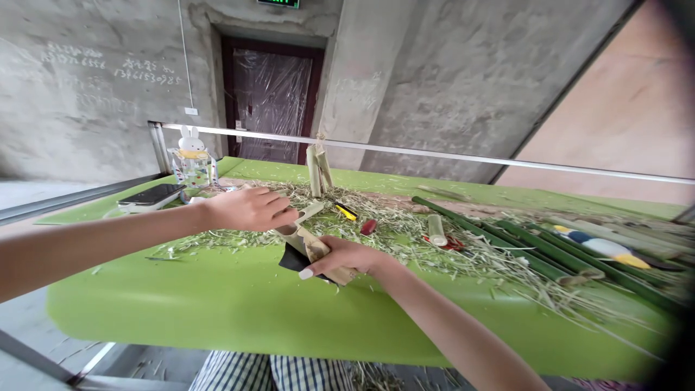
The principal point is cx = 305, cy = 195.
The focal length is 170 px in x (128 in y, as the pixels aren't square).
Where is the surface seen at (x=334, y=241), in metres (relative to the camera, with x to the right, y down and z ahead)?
(0.043, 0.092, 0.259)

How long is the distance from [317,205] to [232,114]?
209.0cm

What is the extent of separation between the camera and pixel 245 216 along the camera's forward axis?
0.203 meters

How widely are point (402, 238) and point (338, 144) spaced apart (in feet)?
1.651

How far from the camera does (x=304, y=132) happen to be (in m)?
1.978

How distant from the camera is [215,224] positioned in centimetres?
20.8

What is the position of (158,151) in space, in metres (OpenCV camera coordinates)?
(-0.641, -0.248, 0.753)

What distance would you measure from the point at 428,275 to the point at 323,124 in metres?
1.745

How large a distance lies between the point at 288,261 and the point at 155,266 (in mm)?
225

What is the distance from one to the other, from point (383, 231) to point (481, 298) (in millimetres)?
215

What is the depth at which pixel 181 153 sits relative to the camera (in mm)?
554

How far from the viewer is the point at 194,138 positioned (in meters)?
0.571

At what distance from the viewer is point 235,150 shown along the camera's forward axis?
2.225m

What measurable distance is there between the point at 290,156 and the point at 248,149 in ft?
1.799

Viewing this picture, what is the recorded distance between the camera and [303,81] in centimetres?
178.2

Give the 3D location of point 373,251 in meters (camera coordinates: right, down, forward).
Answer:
(0.094, 0.104, 0.240)

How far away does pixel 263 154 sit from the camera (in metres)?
2.231

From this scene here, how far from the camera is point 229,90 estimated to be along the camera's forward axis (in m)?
1.780
